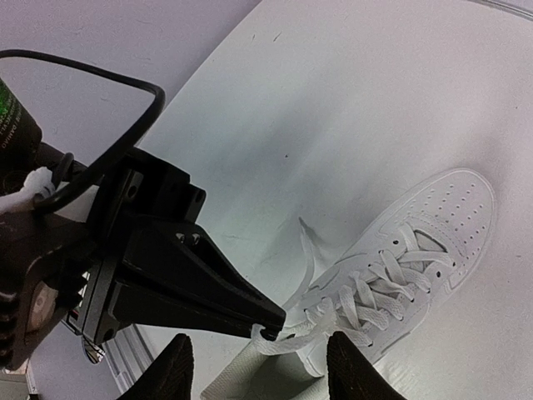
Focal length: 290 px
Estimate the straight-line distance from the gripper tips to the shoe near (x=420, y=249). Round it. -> Approximately 13 centimetres.
